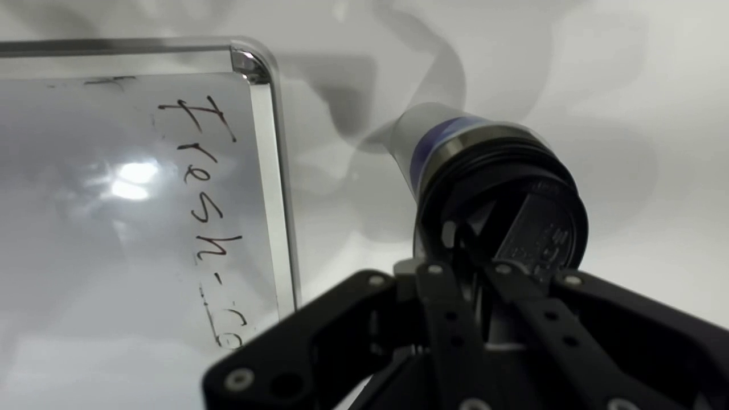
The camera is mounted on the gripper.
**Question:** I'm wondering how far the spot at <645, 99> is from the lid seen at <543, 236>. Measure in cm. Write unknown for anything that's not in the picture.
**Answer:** The distance from the lid seen at <543, 236> to the spot at <645, 99> is 21.1 centimetres.

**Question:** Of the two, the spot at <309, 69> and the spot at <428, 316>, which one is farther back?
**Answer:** Of the spot at <309, 69> and the spot at <428, 316>, the camera is farther from the spot at <309, 69>.

